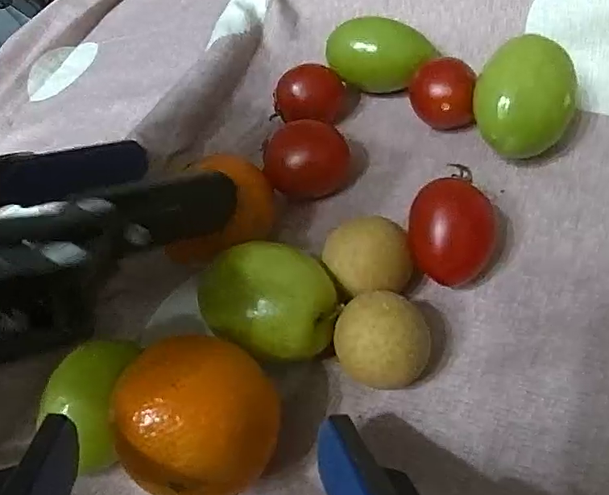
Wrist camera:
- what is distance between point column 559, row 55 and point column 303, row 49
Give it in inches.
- Estimated: 5.0 in.
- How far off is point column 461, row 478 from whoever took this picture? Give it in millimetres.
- It's roughly 113 mm from the lens.
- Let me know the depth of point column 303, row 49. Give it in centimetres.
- Depth: 23.2 cm.
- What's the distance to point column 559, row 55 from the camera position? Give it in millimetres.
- Its depth is about 146 mm.
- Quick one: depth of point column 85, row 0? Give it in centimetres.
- About 41.1 cm.
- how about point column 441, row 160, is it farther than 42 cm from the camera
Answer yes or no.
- No
